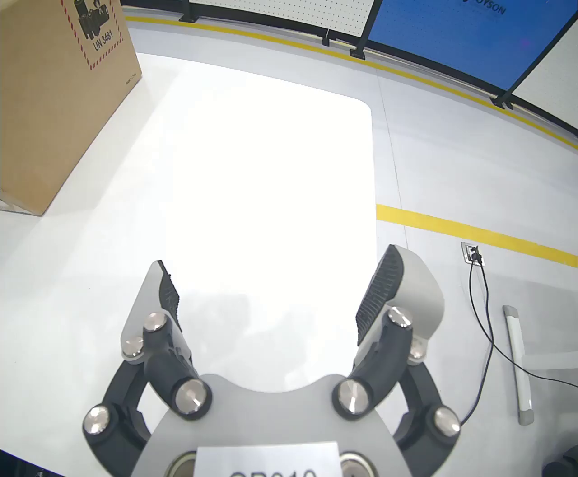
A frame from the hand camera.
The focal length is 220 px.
Is the surface at <81, 45> farther from the camera than the surface at <357, 85>, or is it the other way around?
A: the surface at <357, 85>
B: the surface at <81, 45>
A: the surface at <357, 85>

State how much farther from the camera the surface at <421, 132> is than the surface at <160, 386>.
A: 30.5 cm
B: 65.9 cm
C: 14.1 cm
D: 142.5 cm
D: 142.5 cm

Distance, the surface at <357, 85> to the surface at <183, 151>?
A: 189.6 cm
B: 342.0 cm
A: 189.6 cm

Compute the norm of the vector from the surface at <421, 132> to the surface at <81, 45>.
A: 103.1 cm
B: 185.5 cm
C: 57.3 cm
B: 185.5 cm

Estimate depth: the surface at <183, 151>.
A: 8.3 cm
B: 58.4 cm
C: 30.4 cm
D: 15.9 cm
C: 30.4 cm

